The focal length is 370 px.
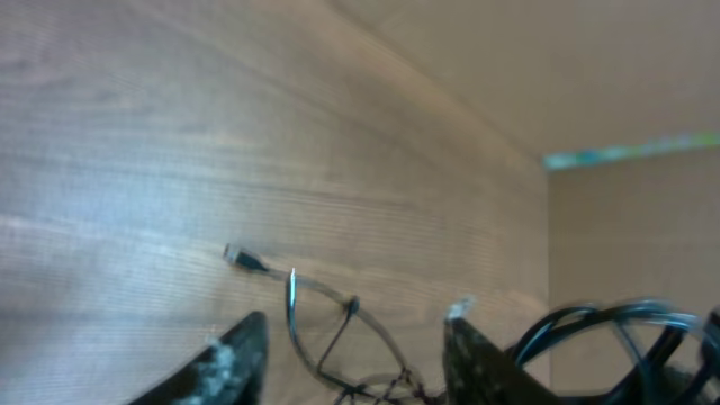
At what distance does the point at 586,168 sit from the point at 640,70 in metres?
0.421

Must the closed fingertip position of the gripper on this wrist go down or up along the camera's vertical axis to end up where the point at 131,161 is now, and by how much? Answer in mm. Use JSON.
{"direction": "up", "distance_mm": 72}

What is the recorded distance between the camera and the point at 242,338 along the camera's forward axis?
76 mm

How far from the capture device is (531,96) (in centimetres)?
71.7

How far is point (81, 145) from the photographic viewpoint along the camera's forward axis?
312 millimetres

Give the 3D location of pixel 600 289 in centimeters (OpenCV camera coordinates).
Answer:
(59.0, 21.4, 89.5)

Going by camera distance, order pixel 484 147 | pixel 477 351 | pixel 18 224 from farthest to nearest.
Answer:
1. pixel 484 147
2. pixel 18 224
3. pixel 477 351

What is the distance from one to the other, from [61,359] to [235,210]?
191 millimetres

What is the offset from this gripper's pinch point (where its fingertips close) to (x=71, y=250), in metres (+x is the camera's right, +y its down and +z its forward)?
(-0.240, 0.006, 0.205)

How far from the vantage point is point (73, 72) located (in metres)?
0.313

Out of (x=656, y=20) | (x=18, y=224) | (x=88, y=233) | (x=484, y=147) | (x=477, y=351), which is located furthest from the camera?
(x=484, y=147)

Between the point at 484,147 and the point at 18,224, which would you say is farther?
the point at 484,147

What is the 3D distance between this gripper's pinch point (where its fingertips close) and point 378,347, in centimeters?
46.7

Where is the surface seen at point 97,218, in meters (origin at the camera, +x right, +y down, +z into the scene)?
(-0.229, 0.014, 0.314)

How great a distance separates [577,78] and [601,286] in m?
0.536

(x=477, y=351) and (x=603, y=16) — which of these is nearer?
(x=477, y=351)

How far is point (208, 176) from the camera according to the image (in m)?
0.384

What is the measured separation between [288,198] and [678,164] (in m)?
0.914

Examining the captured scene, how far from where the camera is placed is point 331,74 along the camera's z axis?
51.7 cm

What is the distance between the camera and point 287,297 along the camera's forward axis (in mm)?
434

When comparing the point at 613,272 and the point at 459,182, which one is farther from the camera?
the point at 613,272

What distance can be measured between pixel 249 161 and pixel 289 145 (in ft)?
0.198

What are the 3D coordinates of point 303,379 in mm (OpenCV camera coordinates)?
(-70, 213, 438)

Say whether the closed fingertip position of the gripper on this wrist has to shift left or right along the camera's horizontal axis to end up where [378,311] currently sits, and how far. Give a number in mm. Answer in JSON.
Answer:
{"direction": "right", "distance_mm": 26}

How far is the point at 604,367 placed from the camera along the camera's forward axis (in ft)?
2.797

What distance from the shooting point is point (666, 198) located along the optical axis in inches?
33.05

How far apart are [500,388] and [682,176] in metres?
1.050
